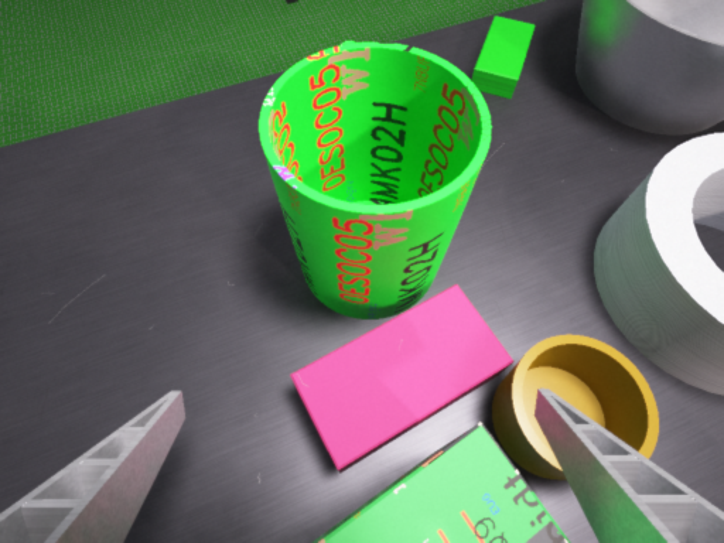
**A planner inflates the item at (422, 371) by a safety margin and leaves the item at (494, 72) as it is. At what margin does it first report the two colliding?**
15.1 centimeters

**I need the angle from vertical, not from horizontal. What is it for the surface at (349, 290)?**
2 deg

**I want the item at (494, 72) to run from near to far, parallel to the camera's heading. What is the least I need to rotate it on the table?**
20 deg

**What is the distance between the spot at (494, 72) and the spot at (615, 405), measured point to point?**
20.0 centimeters

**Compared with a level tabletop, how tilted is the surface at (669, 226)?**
0 deg

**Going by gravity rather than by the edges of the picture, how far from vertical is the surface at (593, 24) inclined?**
15 deg

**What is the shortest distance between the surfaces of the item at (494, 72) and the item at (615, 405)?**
17.1 centimeters

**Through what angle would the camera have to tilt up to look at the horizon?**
63 deg

